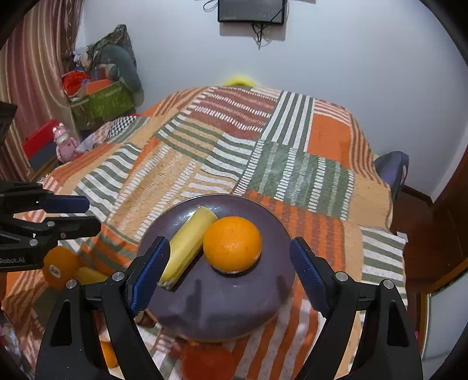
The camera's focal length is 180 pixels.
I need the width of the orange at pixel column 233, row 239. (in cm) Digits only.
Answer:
6.0
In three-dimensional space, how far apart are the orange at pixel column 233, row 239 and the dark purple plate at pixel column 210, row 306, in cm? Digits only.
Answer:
7.8
